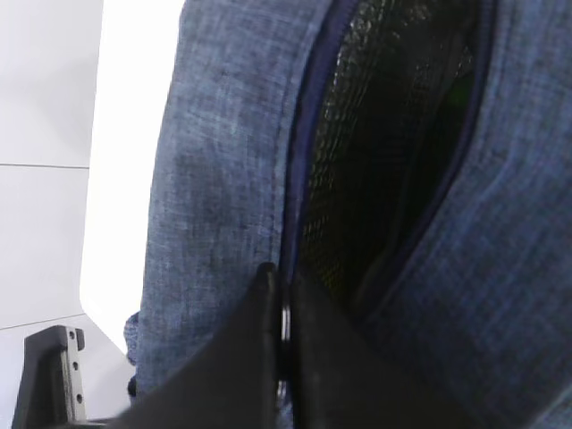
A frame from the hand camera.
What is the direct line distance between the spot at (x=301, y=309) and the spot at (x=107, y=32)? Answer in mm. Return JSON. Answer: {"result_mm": 684}
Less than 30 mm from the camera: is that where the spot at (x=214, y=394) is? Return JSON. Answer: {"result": false}
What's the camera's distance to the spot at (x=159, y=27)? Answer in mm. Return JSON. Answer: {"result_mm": 542}
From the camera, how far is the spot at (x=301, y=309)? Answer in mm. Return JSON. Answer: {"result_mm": 91}
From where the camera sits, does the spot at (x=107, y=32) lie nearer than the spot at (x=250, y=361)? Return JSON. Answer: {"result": false}
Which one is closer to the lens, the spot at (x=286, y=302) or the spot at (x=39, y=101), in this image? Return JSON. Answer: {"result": "spot at (x=286, y=302)"}
